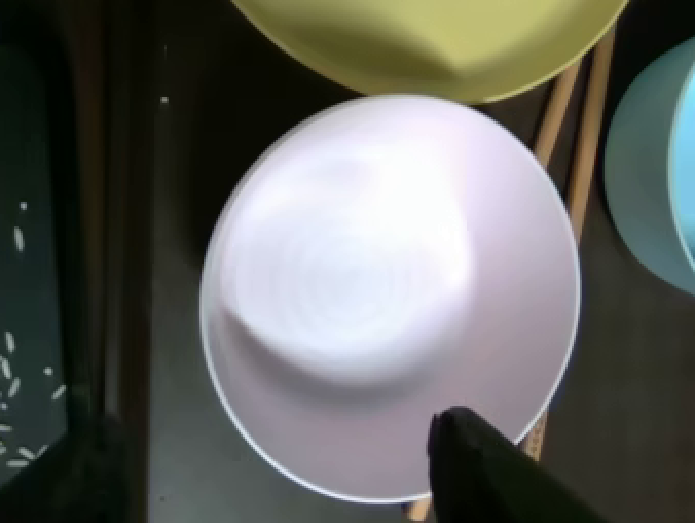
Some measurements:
Relative to the end effector, the white bowl at (389, 293) falls on the right.
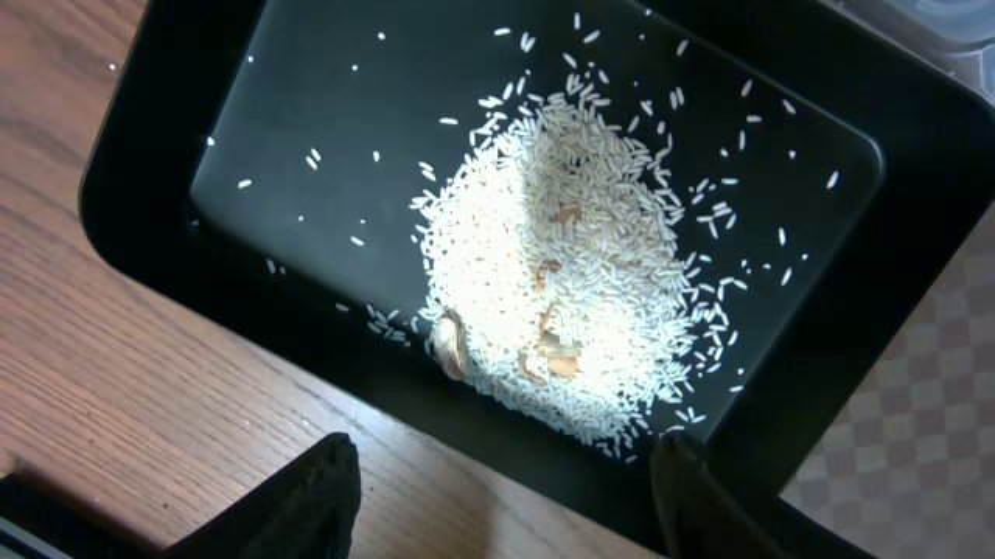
Relative to the end effector, the rice at (560, 264) falls on the right.
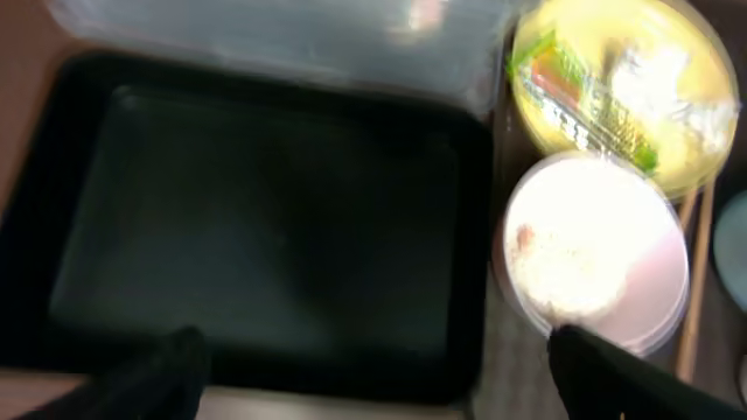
Relative to the end effector, the bowl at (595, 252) falls on the right.
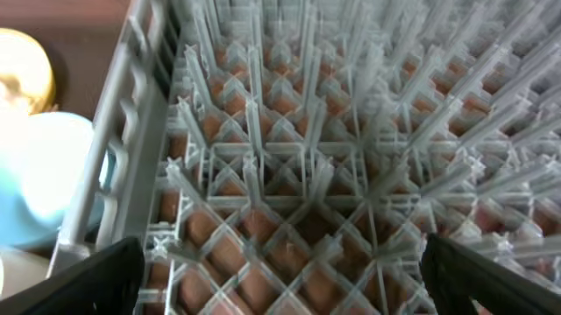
Relative to the end effector, the blue bowl at (44, 175) falls on the left.
